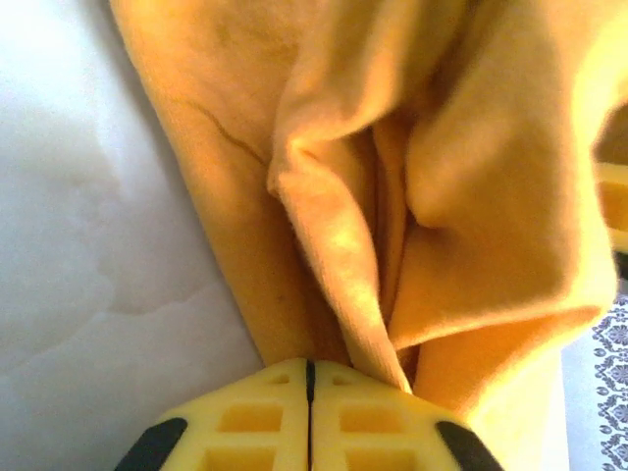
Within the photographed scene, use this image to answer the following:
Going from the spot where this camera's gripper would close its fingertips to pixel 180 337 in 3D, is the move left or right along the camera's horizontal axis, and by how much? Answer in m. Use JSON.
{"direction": "left", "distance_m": 0.027}

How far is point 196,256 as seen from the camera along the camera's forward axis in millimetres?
82

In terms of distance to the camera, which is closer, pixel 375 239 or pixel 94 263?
pixel 94 263

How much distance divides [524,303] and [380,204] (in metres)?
0.04

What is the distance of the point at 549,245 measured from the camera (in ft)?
0.23

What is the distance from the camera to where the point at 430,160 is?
3.29 inches

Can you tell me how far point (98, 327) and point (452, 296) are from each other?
7.0cm

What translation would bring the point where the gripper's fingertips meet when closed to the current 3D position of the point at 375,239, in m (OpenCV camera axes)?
(0.017, -0.034, 0.005)

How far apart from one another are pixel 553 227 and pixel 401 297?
36 mm

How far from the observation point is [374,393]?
0.242 feet

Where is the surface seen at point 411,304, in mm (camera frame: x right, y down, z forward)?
(24, 15, 90)

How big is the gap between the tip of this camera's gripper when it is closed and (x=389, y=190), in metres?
0.05

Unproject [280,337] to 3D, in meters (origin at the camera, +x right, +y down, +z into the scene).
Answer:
(-0.006, 0.023, 0.091)

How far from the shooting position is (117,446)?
0.221 ft

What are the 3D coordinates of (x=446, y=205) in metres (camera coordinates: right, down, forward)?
(0.031, -0.007, 0.085)

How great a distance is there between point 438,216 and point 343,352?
39 millimetres

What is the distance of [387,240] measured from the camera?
3.84 inches

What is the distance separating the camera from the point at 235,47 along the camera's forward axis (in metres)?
0.09

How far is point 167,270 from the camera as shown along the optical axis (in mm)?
77

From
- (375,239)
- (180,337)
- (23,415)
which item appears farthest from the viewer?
(375,239)

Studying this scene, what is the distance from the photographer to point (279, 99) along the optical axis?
0.291ft

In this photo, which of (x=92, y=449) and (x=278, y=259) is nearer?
(x=92, y=449)

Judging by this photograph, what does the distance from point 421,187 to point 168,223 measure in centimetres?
5.5

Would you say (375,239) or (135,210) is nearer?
(135,210)

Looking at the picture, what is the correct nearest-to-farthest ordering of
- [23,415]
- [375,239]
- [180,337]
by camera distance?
[23,415] → [180,337] → [375,239]
